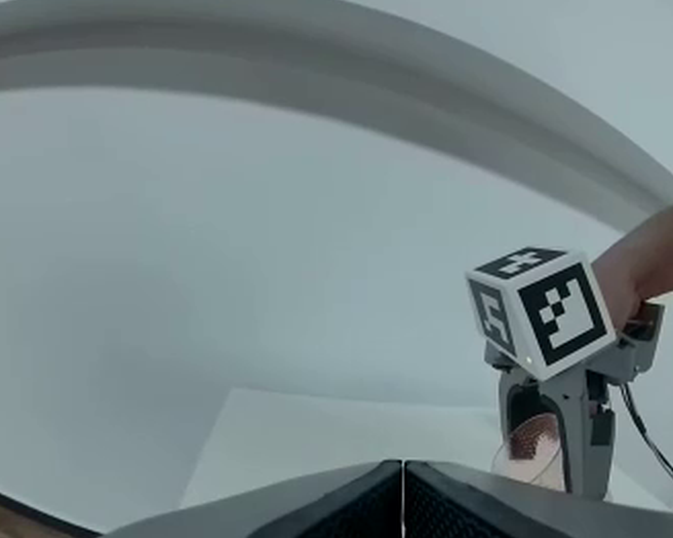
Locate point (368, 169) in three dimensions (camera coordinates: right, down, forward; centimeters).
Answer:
(6.4, -21.4, 65.9)

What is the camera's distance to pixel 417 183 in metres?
0.66

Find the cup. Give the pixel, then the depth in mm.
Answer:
[534,440], 213 mm

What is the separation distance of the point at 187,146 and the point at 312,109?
27.3cm

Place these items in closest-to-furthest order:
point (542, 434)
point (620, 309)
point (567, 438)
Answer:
point (567, 438)
point (620, 309)
point (542, 434)

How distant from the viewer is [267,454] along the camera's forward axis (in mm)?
438

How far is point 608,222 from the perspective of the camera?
2.252 ft

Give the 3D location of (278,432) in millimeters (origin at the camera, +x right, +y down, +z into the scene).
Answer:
(-111, 279, 500)

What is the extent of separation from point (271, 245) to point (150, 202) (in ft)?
0.94

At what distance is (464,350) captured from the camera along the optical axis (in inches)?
27.62

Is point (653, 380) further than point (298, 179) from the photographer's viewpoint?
Yes

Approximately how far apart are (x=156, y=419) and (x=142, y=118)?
0.69m

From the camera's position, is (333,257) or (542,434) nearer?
(542,434)

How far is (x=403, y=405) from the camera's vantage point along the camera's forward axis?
0.66 meters

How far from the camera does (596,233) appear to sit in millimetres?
688

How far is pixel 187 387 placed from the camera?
2.257 ft

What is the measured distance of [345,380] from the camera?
0.70 metres

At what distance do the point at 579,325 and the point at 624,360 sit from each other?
0.06 meters
